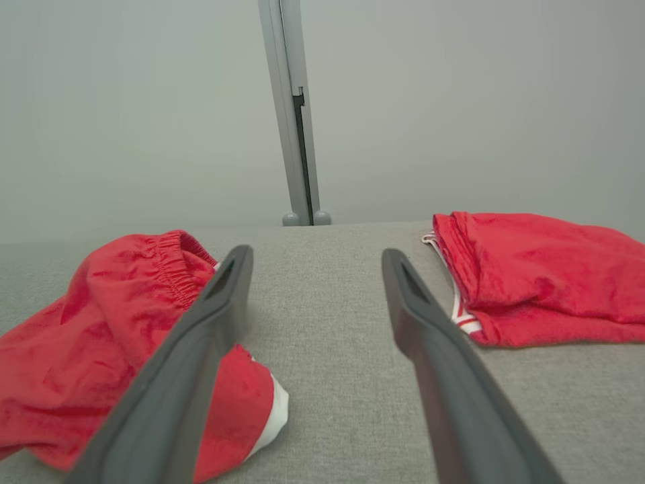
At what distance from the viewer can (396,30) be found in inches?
20.99

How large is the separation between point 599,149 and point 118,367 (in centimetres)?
79.2

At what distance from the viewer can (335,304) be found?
0.29 meters

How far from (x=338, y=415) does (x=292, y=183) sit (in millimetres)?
551

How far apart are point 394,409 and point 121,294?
18.2 centimetres

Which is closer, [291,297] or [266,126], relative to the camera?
[291,297]

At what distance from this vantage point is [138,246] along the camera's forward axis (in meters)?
0.24

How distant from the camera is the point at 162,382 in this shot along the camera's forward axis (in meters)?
0.06

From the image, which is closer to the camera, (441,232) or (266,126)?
(441,232)

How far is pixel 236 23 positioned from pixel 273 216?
0.37m

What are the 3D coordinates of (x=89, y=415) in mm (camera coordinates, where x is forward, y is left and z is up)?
(176, 129, -96)

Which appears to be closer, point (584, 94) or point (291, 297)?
point (291, 297)

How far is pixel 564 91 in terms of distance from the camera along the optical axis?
21.70 inches

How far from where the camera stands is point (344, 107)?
0.61 meters

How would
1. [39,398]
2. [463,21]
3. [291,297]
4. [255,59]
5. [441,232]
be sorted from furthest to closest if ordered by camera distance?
[255,59] → [463,21] → [441,232] → [291,297] → [39,398]

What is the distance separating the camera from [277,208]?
0.73 metres

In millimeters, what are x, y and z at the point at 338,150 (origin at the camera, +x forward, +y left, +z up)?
(650, -32, 184)

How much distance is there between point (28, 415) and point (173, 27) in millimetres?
620

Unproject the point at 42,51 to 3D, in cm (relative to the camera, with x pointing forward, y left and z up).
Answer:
(59.1, 53.6, 36.5)

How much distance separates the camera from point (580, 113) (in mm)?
566

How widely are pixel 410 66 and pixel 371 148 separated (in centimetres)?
15.4

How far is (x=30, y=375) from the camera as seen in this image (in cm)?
18.8

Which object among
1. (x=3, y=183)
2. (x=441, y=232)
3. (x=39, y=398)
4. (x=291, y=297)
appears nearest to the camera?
(x=39, y=398)
